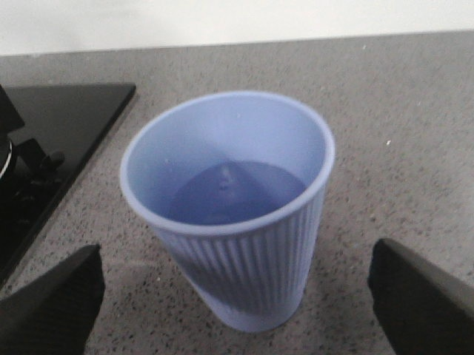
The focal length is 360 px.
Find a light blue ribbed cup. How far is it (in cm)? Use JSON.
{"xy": [247, 266], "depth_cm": 13.4}
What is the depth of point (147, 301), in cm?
21.8
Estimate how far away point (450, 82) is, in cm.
35.4
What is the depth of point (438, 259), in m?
0.216
